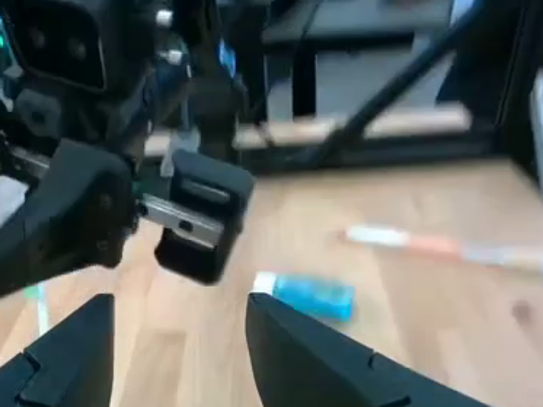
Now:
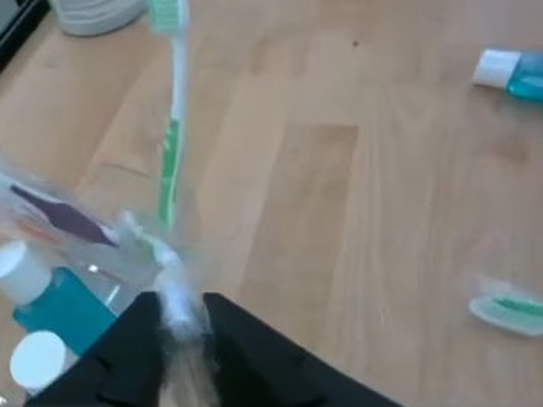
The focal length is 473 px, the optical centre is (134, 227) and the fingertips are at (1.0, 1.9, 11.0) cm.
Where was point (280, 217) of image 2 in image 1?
[133, 404]
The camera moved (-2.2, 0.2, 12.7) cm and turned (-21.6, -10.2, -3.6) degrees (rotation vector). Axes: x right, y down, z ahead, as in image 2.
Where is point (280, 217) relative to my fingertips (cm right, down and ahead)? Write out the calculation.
In image 1: (133, 404)
Lens distortion: small
Corrected for the turn = (133, 404) rotated by (21.6, 10.2, 3.6) degrees = (211, 221)
Shift in x = 211 - 280 = -69 px
Pixels from centre = 211 - 134 = 77 px
Depth = (focal length * move right - pixels from centre * move ahead) / shift = (473 * (-2.2) - 77 * 12.7) / (-69) = (-1040.6 - 977.9) / (-69) = -2018.5 / (-69) = 29.3 cm
Right of the camera = (x - centre x) * depth / focal length = (280 - 134) * 29.3 / 473 = 9.0 cm
Down from the camera = (y - centre y) * depth / focal length = (217 - 227) * 29.3 / 473 = -0.6 cm
From the fingertips = (right, down, depth) - fingertips = (9.0, -0.6, 29.3) - (1.0, 1.9, 11.0) = (8.0, -2.5, 18.3) cm
Would the fingertips close on that exact spot? no
